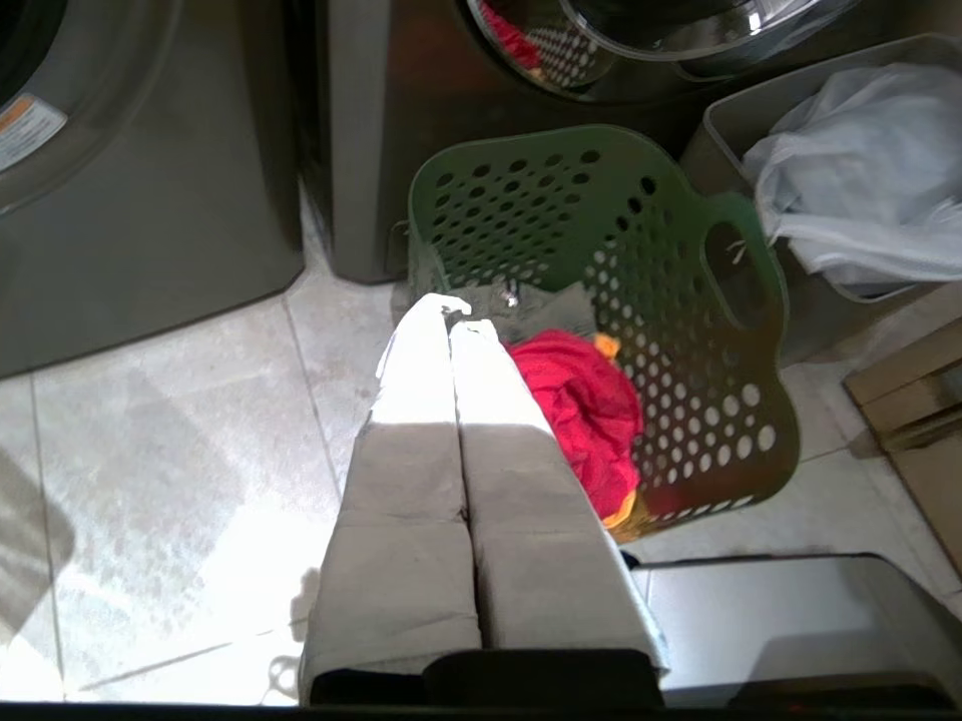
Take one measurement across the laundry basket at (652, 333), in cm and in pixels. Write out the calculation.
Actual span ≈ 39.5 cm
Edge pixels: (492, 140), (780, 488)
Span in pixels = √((780 − 492)² + (488 − 140)²) = 452 px
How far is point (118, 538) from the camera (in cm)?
74.1
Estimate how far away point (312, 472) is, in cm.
78.7
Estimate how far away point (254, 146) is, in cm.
62.5
